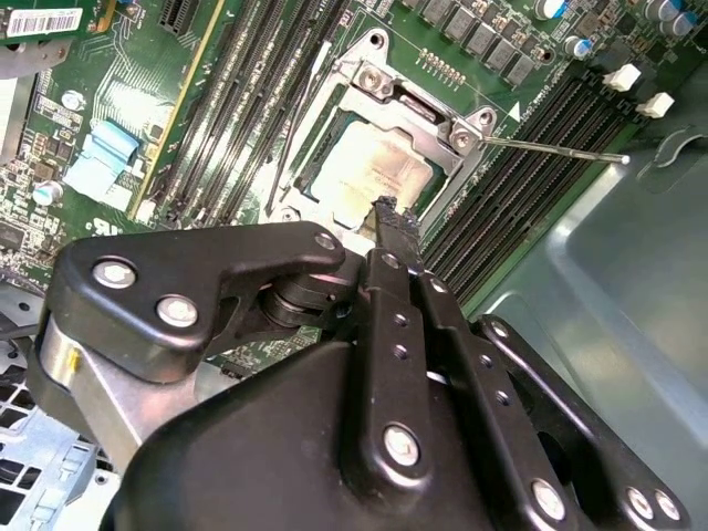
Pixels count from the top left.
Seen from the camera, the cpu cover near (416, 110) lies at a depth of 17.9 centimetres.
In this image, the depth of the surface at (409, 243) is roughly 14.5 centimetres.
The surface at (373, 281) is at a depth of 10.6 centimetres.
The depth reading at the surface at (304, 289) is 10.8 centimetres.
